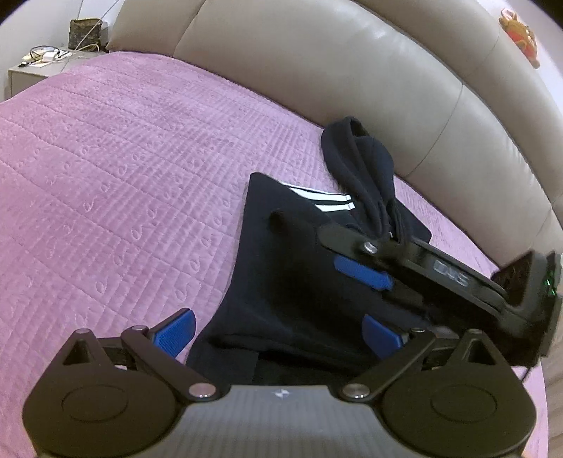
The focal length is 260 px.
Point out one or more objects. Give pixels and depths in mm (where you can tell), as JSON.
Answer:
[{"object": "pink bedspread", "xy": [123, 175], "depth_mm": 266}, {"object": "headboard", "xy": [316, 70], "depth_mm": 500}, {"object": "dark hoodie", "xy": [289, 282]}]

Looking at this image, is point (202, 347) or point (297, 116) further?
point (297, 116)

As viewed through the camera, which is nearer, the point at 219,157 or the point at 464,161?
the point at 219,157

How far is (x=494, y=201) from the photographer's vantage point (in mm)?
594

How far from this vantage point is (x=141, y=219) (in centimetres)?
24.8

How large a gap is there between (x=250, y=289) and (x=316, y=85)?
0.509 m

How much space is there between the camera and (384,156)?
0.476 meters

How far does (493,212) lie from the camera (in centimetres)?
61.6

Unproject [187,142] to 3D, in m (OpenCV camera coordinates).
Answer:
(-0.146, -0.159, 0.355)

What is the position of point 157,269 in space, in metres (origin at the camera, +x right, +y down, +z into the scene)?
(-0.119, 0.019, 0.227)

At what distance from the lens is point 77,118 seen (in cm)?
27.6

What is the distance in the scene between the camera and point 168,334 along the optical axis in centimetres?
10.3

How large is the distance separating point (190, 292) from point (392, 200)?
0.370 meters

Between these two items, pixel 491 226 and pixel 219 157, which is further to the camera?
pixel 491 226

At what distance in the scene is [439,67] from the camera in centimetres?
45.6

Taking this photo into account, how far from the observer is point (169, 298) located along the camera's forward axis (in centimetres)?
21.7

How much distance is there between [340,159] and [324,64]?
240 mm

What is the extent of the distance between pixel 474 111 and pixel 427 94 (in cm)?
14.9
